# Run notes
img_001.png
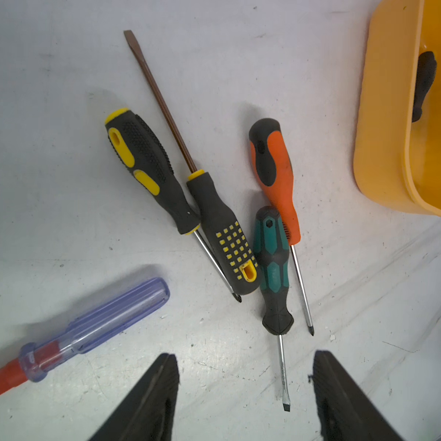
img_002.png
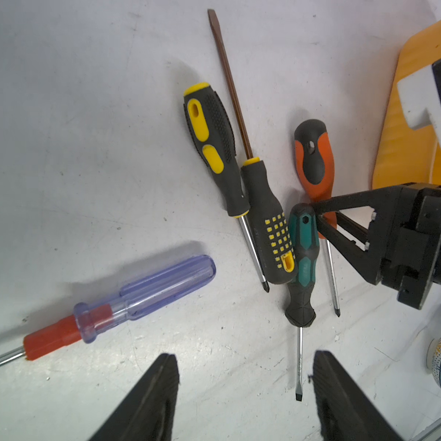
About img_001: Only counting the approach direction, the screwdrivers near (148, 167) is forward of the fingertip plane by 8.5 centimetres.
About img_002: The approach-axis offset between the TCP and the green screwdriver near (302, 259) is 10.8 centimetres.
